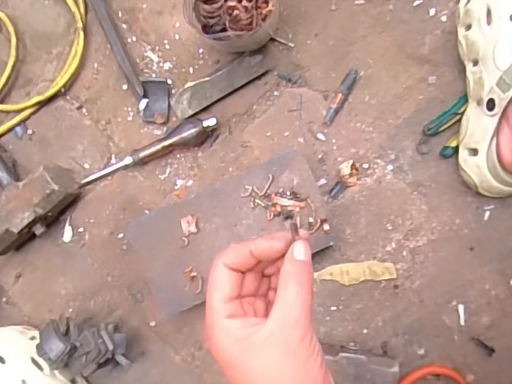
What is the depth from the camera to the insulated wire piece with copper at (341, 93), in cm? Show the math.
Edge pixels: (355, 69), (326, 125)
Actual span across the line of sight ≈ 8.1 cm
Span in the image = √((355 - 326)² + (125 - 69)²) = 63 px
Focal length ≈ 460 px
Distance = focal length · actual span / span in the image = 460 · 8.1 / 63 = 59.1 cm
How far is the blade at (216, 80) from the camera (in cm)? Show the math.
Edge pixels: (172, 109), (268, 54)
Actual span across the line of sight ≈ 14.0 cm
Span in the image = √((268 - 172)² + (109 - 54)²) = 111 px
Distance = focal length · actual span / span in the image = 460 · 14.0 / 111 = 58.0 cm
